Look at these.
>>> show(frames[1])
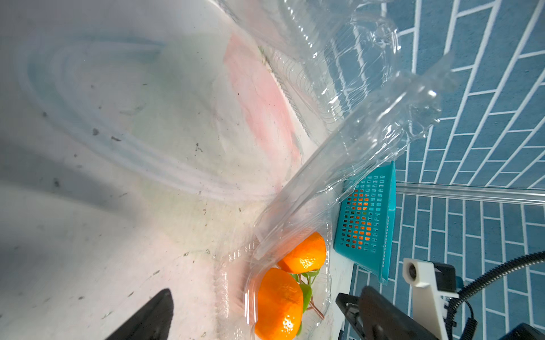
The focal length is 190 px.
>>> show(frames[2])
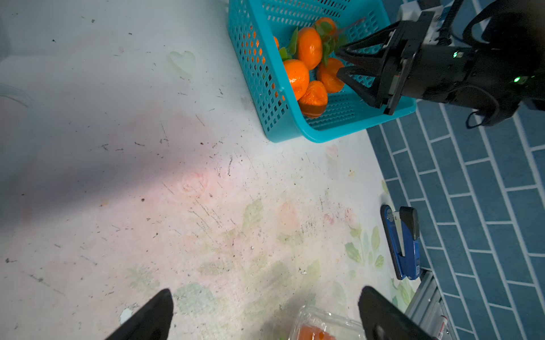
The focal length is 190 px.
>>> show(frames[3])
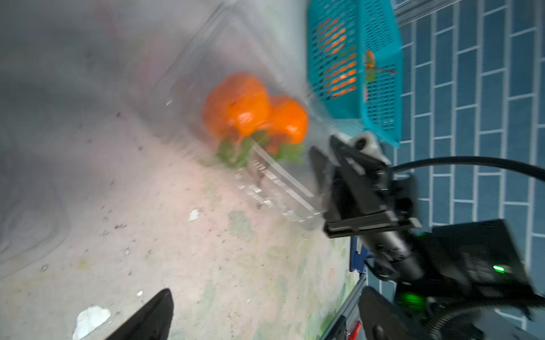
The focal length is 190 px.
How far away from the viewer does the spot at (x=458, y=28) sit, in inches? 19.1
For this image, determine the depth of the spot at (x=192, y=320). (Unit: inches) 8.0
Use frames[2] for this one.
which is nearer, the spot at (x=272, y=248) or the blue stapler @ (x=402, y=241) spot at (x=272, y=248)
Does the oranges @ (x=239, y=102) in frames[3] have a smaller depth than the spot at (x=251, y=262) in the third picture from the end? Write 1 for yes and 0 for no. 1
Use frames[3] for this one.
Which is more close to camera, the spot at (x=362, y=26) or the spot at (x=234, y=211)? spot at (x=234, y=211)
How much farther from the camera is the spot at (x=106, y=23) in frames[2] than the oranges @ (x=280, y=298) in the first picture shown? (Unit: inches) 1.6
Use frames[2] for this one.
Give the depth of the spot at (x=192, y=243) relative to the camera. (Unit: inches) 8.9
